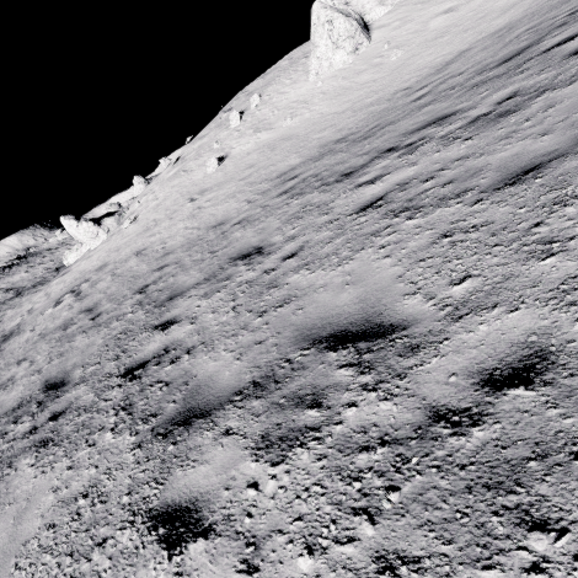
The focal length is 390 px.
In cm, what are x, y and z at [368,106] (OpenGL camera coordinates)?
(243, 556, -1273)

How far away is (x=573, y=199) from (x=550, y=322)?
57.1 inches

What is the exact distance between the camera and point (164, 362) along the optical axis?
5124 mm

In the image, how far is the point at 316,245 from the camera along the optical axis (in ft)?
18.9

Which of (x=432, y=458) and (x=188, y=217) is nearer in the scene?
(x=432, y=458)

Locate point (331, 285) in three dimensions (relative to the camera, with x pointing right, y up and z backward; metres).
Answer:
(0.46, 0.02, -4.38)

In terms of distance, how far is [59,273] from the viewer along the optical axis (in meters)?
26.9

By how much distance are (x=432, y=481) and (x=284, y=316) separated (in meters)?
2.69

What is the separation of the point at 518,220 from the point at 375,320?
1.46 m

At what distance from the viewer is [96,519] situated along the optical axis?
3.01 metres

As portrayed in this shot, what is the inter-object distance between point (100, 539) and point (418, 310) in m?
3.01

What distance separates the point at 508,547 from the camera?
1495 millimetres

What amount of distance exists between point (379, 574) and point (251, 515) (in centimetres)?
89

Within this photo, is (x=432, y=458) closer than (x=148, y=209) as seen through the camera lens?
Yes

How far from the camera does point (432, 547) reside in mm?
1633

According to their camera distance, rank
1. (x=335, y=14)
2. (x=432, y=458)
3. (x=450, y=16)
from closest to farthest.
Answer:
(x=432, y=458), (x=450, y=16), (x=335, y=14)

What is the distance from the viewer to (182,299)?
6.98 m

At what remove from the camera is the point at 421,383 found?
2.47 m

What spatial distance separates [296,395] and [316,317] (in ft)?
3.55

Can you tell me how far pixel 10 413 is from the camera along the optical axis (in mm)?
6639

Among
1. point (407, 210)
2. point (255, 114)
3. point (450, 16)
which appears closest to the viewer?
point (407, 210)

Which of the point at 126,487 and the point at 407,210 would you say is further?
the point at 407,210

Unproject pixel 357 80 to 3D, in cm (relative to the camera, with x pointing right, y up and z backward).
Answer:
(255, 777, -1564)
